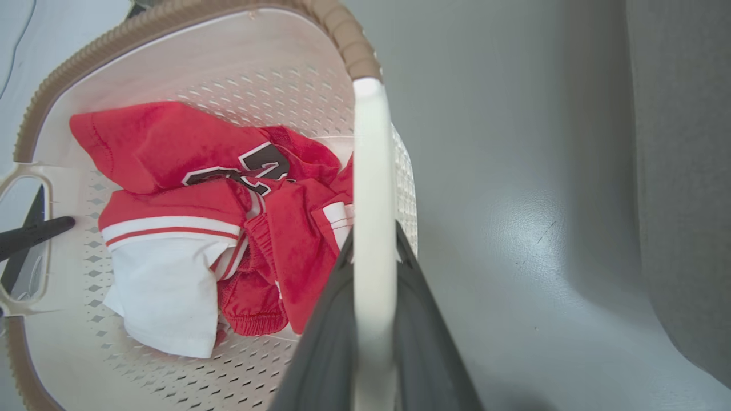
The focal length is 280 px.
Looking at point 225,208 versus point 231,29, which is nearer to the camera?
point 231,29

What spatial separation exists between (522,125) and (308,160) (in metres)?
0.173

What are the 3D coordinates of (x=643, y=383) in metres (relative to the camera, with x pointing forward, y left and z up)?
(0.192, -0.205, -0.132)

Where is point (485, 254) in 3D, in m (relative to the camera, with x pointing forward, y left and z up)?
(0.230, -0.100, -0.042)

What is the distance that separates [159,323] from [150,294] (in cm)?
2.7

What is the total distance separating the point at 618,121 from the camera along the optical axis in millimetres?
208

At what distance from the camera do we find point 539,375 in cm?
21.6

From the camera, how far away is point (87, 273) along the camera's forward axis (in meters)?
0.211

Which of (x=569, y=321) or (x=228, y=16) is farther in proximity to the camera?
(x=569, y=321)

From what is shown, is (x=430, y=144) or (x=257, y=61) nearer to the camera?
(x=257, y=61)

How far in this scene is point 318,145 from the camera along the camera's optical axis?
0.220 metres

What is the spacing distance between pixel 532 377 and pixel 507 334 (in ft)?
0.123

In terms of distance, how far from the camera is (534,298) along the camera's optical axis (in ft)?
0.714

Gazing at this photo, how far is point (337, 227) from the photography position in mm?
202

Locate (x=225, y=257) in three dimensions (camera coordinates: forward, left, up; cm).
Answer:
(21.4, 10.6, -4.1)

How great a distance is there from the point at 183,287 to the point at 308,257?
3.82 inches

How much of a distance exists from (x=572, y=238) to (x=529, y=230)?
3.0 cm

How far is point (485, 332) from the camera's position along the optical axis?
0.229m

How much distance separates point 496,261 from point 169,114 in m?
0.262

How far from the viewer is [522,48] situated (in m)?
0.224

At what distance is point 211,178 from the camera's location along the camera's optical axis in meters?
0.208
